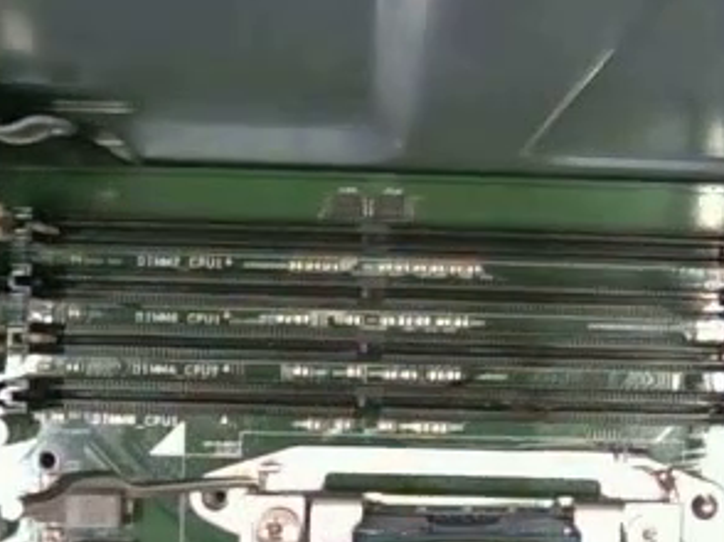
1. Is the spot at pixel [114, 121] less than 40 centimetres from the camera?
yes
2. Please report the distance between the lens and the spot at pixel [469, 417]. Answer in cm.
18.6 centimetres
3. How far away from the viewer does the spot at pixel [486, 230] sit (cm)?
18.9 centimetres
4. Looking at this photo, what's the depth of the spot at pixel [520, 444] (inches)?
7.3 inches
